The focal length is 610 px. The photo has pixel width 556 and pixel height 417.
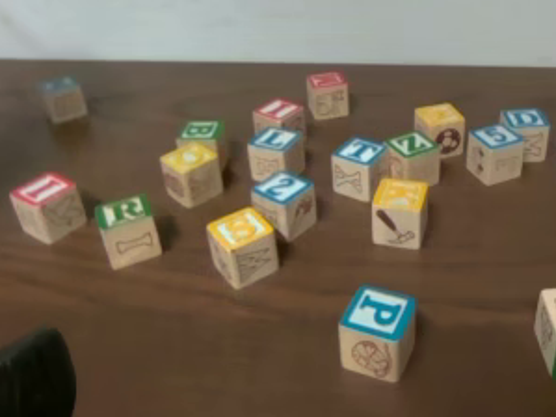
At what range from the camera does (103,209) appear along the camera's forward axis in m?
0.39

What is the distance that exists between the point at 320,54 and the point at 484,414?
1.398 feet

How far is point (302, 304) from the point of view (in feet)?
1.13

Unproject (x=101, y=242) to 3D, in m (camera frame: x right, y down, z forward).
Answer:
(-0.112, 0.021, 0.415)

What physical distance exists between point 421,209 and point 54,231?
9.22 inches

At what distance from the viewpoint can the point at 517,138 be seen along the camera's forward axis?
0.40m

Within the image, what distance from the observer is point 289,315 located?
1.117ft

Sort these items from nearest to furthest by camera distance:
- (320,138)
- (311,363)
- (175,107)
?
(311,363) → (320,138) → (175,107)

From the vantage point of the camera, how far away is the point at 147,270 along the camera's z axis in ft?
1.27

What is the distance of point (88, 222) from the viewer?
43.4cm

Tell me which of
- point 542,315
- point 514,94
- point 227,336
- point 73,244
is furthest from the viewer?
point 514,94

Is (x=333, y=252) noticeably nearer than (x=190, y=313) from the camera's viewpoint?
No

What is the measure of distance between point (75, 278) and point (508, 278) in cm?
25.9

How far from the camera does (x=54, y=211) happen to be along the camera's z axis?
1.337 ft

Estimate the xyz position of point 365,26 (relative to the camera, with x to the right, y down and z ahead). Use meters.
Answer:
(0.088, -0.181, 0.586)

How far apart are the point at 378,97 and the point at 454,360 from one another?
0.998 feet

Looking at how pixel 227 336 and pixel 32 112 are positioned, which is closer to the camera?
pixel 227 336

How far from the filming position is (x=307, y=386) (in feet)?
0.99

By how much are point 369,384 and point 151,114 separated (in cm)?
35.2

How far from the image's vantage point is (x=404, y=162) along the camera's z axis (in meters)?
0.40

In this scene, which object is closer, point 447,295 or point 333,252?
point 447,295

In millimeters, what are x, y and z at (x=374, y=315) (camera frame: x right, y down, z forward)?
(47, 51, 290)

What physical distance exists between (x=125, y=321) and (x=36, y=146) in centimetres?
24.3
